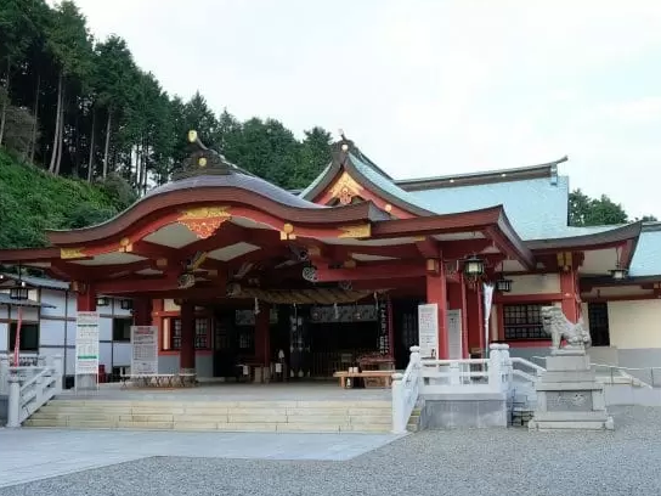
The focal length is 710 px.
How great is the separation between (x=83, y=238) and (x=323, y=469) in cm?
959

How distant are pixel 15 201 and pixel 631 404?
1204 inches

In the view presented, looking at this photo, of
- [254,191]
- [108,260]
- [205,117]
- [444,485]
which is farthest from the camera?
[205,117]

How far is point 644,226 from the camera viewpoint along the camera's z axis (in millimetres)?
24498

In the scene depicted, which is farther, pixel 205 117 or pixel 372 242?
pixel 205 117

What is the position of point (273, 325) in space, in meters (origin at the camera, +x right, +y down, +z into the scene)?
(-1.83, 2.49, 23.06)

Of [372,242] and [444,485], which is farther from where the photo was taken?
[372,242]

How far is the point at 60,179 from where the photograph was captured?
151ft

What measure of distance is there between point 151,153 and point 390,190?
1735 inches

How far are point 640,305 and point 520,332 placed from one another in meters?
4.72

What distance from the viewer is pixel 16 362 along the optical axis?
1998 centimetres

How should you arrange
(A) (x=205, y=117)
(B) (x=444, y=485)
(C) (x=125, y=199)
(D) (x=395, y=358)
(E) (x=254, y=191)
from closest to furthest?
(B) (x=444, y=485), (E) (x=254, y=191), (D) (x=395, y=358), (C) (x=125, y=199), (A) (x=205, y=117)

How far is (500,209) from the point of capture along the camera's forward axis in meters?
13.5

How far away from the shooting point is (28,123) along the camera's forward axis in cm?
4473

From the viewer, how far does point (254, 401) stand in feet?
46.3

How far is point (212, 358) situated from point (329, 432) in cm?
1144

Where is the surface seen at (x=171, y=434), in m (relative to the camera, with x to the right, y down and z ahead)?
(-2.93, 3.45, 13.17)

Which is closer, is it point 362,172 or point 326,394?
point 326,394

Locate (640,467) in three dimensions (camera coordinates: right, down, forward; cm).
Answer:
(381, 269, 878)

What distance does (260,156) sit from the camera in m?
63.1

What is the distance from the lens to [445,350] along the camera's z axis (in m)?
14.8

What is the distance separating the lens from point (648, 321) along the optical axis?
22.3 metres

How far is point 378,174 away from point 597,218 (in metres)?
25.7
